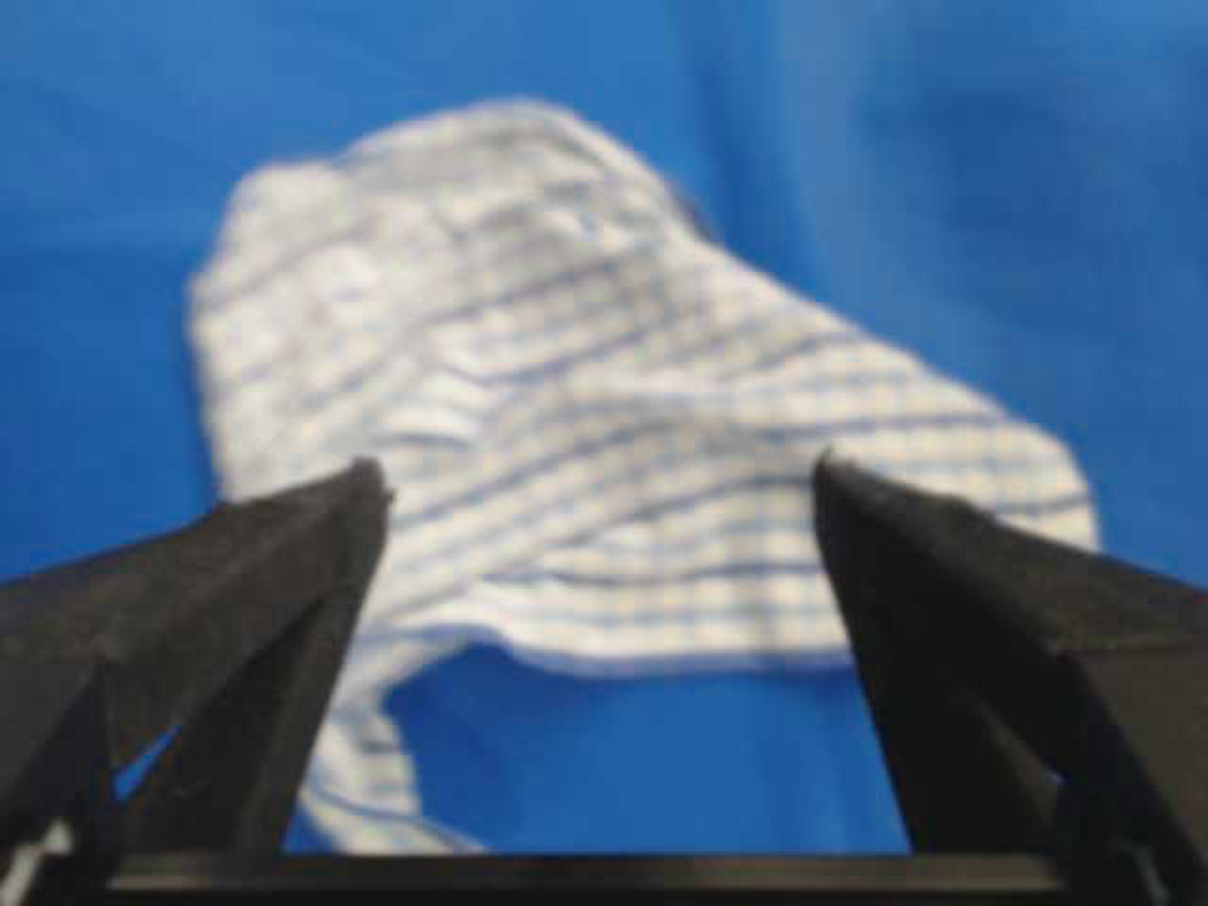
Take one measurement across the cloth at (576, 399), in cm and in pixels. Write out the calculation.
Real size ≈ 20.6 cm
Edge pixels: (439, 115), (706, 668)
Size in pixels = √((706 - 439)² + (668 - 115)²) = 614 px
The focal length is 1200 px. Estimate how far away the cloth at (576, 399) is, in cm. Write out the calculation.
Depth = focal length × real size / size in pixels = 1200 × 20.6 / 614 = 40.3 cm
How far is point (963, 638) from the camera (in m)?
0.110
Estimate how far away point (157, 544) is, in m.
0.124
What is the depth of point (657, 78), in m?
0.438
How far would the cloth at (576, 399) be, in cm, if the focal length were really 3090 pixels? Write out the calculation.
Depth = focal length × real size / size in pixels = 3090 × 20.6 / 614 = 103.7 cm
